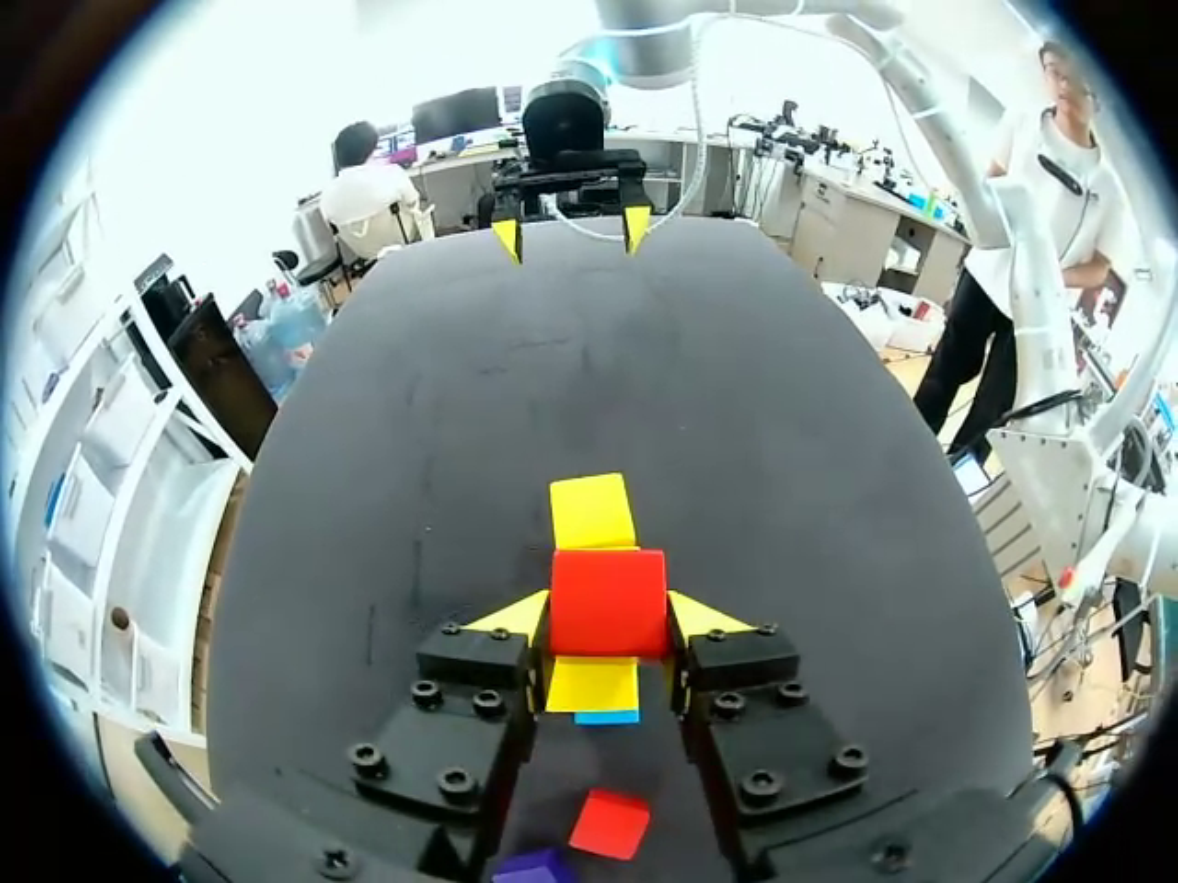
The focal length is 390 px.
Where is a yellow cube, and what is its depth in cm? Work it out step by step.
Location: (591, 506)
Endpoints: (552, 518), (629, 509)
Apparent size = sqrt((629 - 552)**2 + (518 - 509)**2) = 78 px
Physical size ~ 3.1 cm
Depth = focal length * physical size / apparent size = 390 * 3.1 / 78 = 15.5 cm
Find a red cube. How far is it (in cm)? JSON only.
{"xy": [608, 602], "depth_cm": 9.4}
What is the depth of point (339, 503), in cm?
25.0
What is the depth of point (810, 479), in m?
0.264
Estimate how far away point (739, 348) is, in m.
0.358
